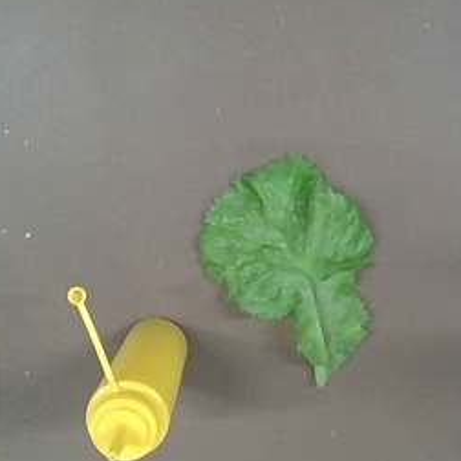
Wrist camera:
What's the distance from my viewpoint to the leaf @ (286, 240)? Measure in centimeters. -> 52.0 cm
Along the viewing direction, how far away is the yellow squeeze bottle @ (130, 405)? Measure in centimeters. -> 39.4 cm
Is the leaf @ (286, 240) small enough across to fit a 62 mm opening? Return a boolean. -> false
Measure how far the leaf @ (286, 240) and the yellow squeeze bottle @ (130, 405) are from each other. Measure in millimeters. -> 182 mm
